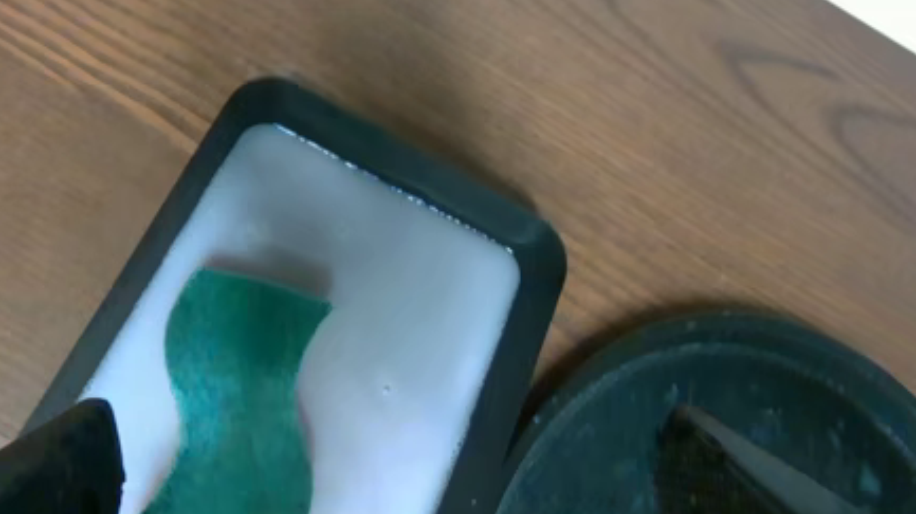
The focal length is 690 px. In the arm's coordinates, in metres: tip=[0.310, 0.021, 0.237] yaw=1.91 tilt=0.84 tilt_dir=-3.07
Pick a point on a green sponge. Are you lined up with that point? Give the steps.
Green sponge: pixel (229, 504)
Where the gripper would land if lowered straight down: (237, 441)
Offset right in the picture ≈ -0.001 m
Offset up in the picture ≈ -0.025 m
Picture right, in the arm's axes = (cos(yaw), sin(yaw)) = (cos(1.91), sin(1.91)) = (-0.333, 0.943)
Picture up, in the arm's axes = (-sin(yaw), cos(yaw)) = (-0.943, -0.333)
Move = offset right · picture right + offset up · picture up = -0.001 · (-0.333, 0.943) + (-0.025) · (-0.943, -0.333) = (0.024, 0.007) m
New position = tip + move = (0.310, 0.021) + (0.024, 0.007) = (0.334, 0.028) m
Distance to move = √(0.024² + 0.007²) = 0.025 m
Lined up (within 0.02 m)? 0.025 ≥ 0.02, so no
